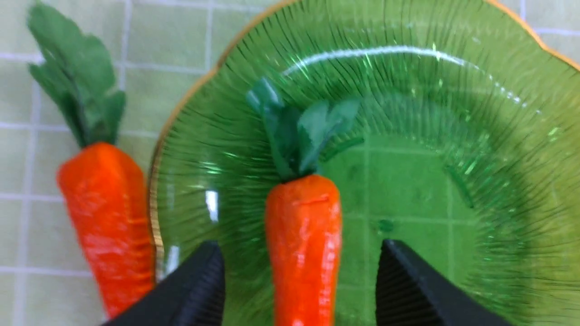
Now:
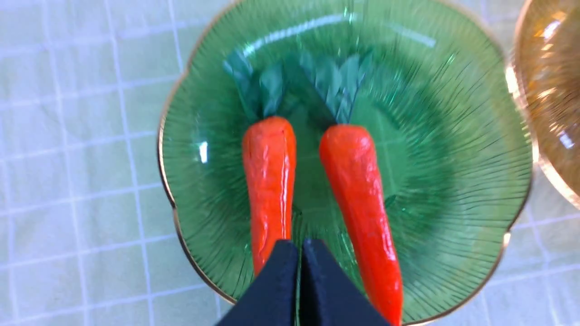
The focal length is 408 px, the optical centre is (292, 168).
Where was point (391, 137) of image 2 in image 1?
[461, 216]
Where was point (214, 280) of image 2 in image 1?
out of view
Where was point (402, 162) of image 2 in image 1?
[468, 253]
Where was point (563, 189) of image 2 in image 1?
out of view
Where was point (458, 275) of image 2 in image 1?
out of view
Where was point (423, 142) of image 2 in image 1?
[500, 233]
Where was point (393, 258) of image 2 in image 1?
out of view
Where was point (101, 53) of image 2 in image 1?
[112, 14]
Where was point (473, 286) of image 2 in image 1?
out of view
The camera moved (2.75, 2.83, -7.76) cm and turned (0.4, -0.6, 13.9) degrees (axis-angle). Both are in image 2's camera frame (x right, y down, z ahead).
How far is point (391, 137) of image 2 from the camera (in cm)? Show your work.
In image 1: (461, 216)
Lens distortion: small
Corrected for the turn = (461, 216) rotated by (-0.4, 0.6, -13.9) degrees = (473, 176)
Shift in x = 473 - 391 = 82 px
Pixels from centre = 473 - 292 = 181 px
Depth = (focal length * move right - pixels from centre * move ahead) / shift = (408 * 2.75 - 181 * (-7.76)) / 82 = (1122 - (-1404.56)) / 82 = 2526.56 / 82 = 30.8 cm
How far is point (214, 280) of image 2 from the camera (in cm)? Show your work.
In image 1: out of view, so can't triangulate
Estimated depth ≈ 26.4 cm
